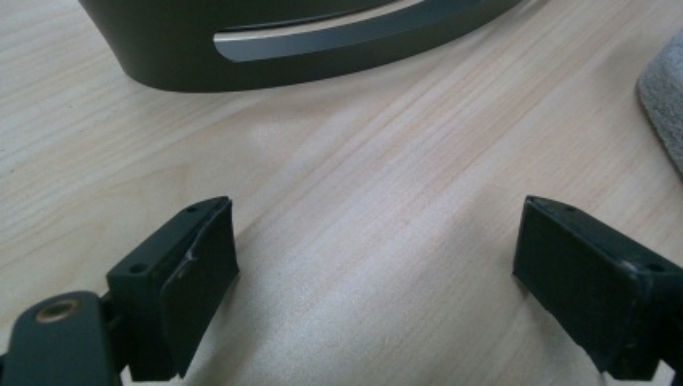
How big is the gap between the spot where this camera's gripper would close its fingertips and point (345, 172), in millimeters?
17

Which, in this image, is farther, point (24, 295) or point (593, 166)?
point (593, 166)

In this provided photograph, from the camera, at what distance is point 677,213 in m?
0.11

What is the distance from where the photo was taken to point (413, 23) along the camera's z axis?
13.3 centimetres

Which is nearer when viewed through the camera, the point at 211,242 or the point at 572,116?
the point at 211,242

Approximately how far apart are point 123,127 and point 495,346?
138mm

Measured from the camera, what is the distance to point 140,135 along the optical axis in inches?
4.83

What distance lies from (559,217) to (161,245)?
8.2cm

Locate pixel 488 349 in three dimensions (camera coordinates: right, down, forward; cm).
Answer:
(3.8, 4.1, 9.0)

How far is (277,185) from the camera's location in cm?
11.3

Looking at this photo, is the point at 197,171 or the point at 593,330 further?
the point at 197,171

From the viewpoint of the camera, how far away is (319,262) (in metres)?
0.10

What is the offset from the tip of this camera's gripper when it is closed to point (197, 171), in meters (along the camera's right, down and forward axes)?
(-0.057, -0.015, 0.002)

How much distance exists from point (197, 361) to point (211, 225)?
0.125 feet

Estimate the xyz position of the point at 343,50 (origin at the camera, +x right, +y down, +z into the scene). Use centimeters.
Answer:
(0.1, -5.3, 12.9)

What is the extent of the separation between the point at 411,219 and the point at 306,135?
0.153 feet

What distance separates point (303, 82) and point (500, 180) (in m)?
0.08

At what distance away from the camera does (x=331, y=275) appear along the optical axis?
3.91 inches

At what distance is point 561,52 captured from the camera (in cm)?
14.6

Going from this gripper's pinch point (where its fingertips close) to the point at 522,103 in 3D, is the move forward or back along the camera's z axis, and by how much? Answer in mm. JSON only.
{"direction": "forward", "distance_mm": 18}

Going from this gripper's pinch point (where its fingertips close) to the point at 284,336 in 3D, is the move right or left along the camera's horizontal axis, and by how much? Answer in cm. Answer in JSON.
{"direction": "left", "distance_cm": 2.5}

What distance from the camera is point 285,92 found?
133 millimetres

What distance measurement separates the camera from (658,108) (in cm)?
12.3

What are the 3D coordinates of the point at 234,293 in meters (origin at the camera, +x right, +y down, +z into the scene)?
(-0.030, 0.028, 0.096)

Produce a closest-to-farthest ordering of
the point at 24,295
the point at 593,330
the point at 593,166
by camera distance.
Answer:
the point at 593,330 < the point at 24,295 < the point at 593,166

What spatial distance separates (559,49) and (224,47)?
0.14m

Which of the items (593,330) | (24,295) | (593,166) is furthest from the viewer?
(593,166)
